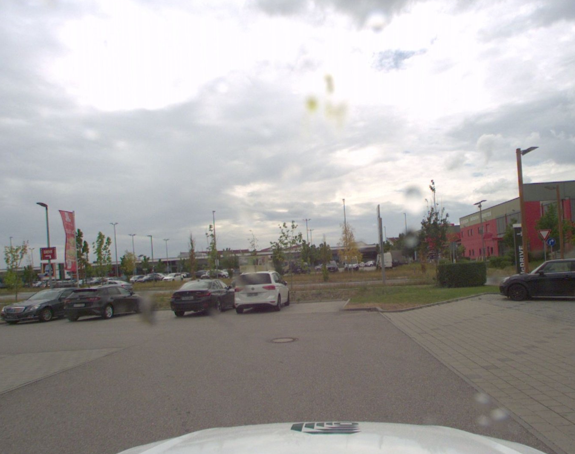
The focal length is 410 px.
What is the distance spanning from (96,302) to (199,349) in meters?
11.1

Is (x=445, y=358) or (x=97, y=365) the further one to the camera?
(x=97, y=365)

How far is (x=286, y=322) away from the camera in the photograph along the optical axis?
12.2 meters

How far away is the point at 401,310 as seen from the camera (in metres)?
13.0

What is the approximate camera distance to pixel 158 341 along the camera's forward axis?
9.68m

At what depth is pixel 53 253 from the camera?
2323cm

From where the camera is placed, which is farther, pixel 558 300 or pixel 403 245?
pixel 403 245

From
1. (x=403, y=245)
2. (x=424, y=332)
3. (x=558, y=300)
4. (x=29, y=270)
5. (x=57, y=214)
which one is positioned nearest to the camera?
(x=424, y=332)

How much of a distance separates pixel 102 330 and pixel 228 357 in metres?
7.98

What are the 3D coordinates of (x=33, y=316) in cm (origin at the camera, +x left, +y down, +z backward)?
(1075, 383, -1829)

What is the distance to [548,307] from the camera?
38.6 feet

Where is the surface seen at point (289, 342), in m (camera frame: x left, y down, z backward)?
(-0.06, 2.42, -8.58)

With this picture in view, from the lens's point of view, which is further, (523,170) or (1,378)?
(523,170)

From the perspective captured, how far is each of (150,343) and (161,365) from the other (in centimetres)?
284

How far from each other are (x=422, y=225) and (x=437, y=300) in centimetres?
977

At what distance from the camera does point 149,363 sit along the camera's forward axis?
23.4ft

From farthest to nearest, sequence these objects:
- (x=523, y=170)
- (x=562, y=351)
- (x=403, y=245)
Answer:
(x=403, y=245), (x=523, y=170), (x=562, y=351)

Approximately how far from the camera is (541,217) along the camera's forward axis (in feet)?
172

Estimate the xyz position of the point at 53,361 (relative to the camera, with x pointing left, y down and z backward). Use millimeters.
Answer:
(4349, 2521, -7930)

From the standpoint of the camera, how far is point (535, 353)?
6229 millimetres

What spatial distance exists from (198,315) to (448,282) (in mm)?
14223

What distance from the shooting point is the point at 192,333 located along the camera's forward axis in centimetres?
1081

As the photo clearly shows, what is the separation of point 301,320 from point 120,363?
602 cm
